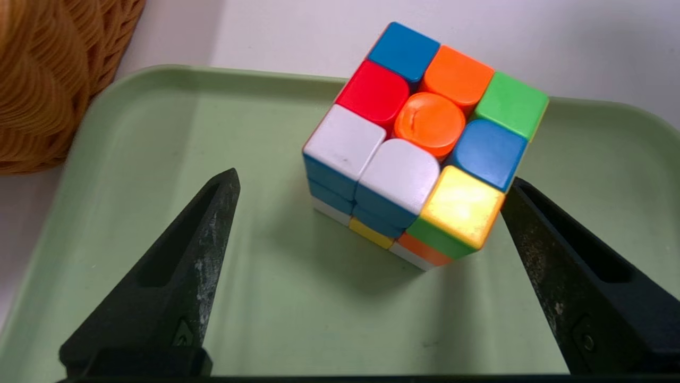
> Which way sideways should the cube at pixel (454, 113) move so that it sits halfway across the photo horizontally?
left
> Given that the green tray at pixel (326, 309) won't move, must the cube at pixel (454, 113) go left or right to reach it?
left
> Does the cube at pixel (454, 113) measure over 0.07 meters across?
no
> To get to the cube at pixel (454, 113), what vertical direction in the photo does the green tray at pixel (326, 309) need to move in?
up
